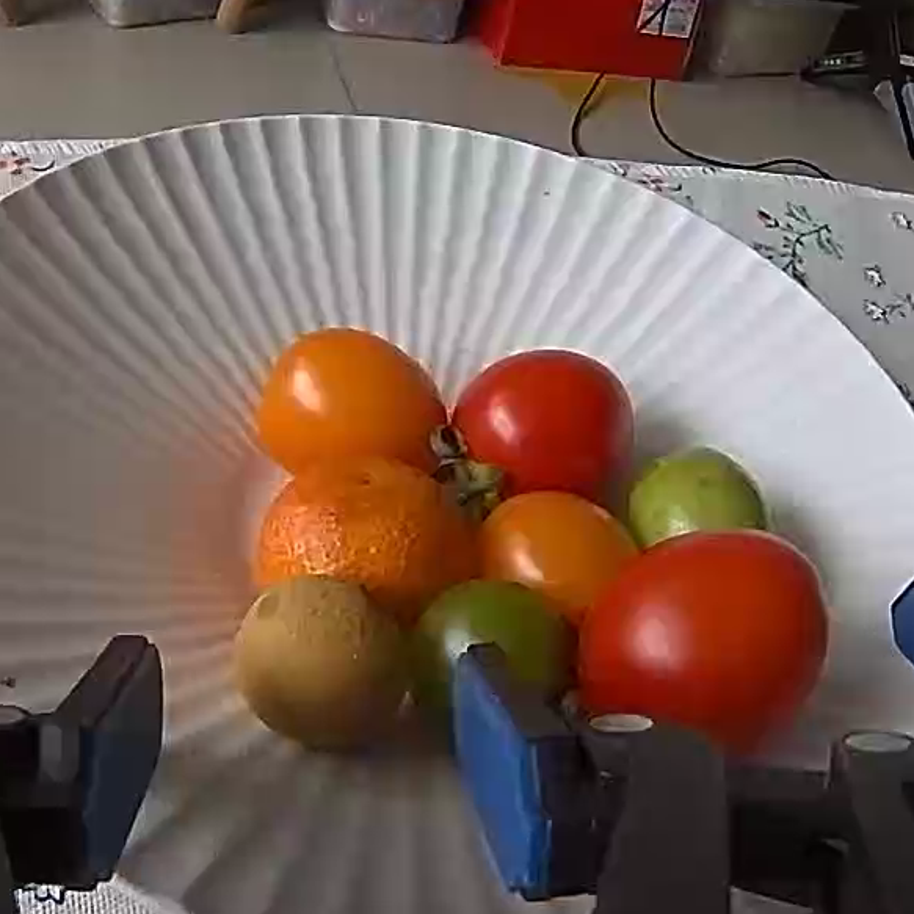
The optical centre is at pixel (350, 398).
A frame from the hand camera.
> Identify the rough orange mandarin and give its position relative to the camera as x, y, z in centimeters, using the axes x forward, y left, z up.
(19.0, -1.0, -2.1)
